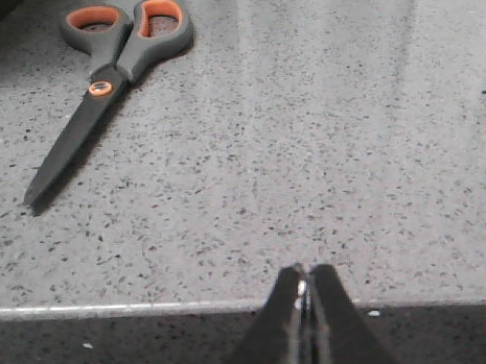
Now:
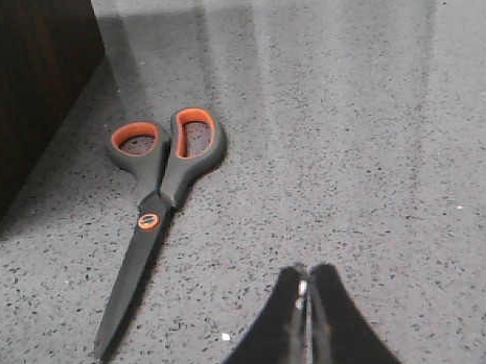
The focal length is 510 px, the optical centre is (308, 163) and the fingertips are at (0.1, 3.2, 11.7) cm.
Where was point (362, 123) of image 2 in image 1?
[343, 28]
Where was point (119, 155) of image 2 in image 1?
[74, 32]
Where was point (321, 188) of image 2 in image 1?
[296, 78]
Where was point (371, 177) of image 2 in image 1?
[351, 72]
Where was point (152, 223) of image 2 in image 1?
[104, 89]
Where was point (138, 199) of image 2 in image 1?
[91, 71]
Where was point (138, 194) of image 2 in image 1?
[91, 67]
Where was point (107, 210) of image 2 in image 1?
[55, 82]
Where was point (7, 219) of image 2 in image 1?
out of view
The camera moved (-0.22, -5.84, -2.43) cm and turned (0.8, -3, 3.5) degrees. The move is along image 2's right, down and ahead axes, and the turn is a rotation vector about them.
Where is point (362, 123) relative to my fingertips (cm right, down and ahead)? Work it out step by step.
In image 1: (343, 28)
Lens distortion: small
Without the rotation = (343, 28) rotated by (-0.8, 3, -3.5) degrees = (362, 32)
Parallax in y = 32 − 123 = -91 px
Pixels from centre = 32 − 163 = -131 px
Depth = (focal length × move down − pixels from centre × move ahead) ÷ parallax = (510 × (-5.84) − (-131) × (-2.43)) ÷ (-91) = (-2978.4 − 318.33) ÷ (-91) = -3296.73 ÷ (-91) = 36.2 cm
Right of the camera = (x − centre x) × depth ÷ focal length = (362 − 308) × 36.2 ÷ 510 = 3.8 cm
Down from the camera = (y − centre y) × depth ÷ focal length = (123 − 163) × 36.2 ÷ 510 = -2.8 cm
From the fingertips = (right, down, depth) − fingertips = (3.8, -2.8, 36.2) − (0.1, 3.2, 11.7) = (3.7, -6.0, 24.5) cm
Is that point where the fingertips would close? no
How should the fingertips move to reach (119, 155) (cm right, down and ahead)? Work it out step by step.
In image 1: (74, 32)
Lens distortion: small
Without the rotation = (74, 32) rotated by (-0.8, 3, -3.5) degrees = (99, 56)
Parallax in y = 56 − 155 = -99 px
Pixels from centre = 56 − 163 = -107 px
Depth = (focal length × move down − pixels from centre × move ahead) ÷ parallax = (510 × (-5.84) − (-107) × (-2.43)) ÷ (-99) = (-2978.4 − 260.01) ÷ (-99) = -3238.41 ÷ (-99) = 32.7 cm
Right of the camera = (x − centre x) × depth ÷ focal length = (119 − 308) × 32.7 ÷ 510 = -12.1 cm
Down from the camera = (y − centre y) × depth ÷ focal length = (155 − 163) × 32.7 ÷ 510 = -0.5 cm
From the fingertips = (right, down, depth) − fingertips = (-12.1, -0.5, 32.7) − (0.1, 3.2, 11.7) = (-12.2, -3.7, 21.0) cm
Is that point where the fingertips would close? no
